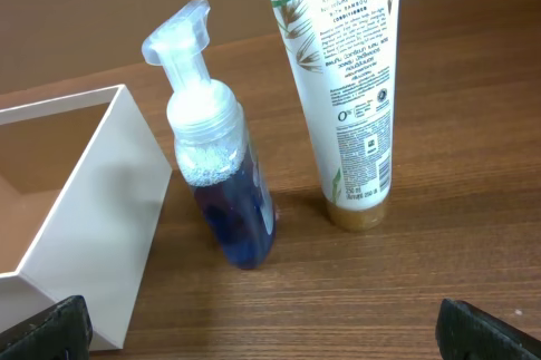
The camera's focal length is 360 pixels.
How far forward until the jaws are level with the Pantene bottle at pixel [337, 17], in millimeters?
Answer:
102 mm
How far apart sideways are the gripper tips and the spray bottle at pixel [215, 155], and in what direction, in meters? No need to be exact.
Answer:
left by 0.03 m
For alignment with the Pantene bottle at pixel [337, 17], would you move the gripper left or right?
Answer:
right
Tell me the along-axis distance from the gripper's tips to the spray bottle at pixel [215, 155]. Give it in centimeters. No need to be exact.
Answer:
12 cm
